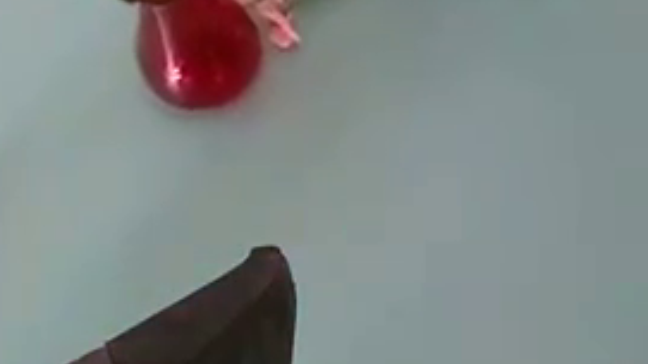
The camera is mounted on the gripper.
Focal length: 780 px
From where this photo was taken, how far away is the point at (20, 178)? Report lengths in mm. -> 460 mm
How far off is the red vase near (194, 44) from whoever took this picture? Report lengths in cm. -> 41.4 cm
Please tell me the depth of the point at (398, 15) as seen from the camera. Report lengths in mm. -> 462 mm
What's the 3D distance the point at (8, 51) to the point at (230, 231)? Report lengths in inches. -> 7.3 in
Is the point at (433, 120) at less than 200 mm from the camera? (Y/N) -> N
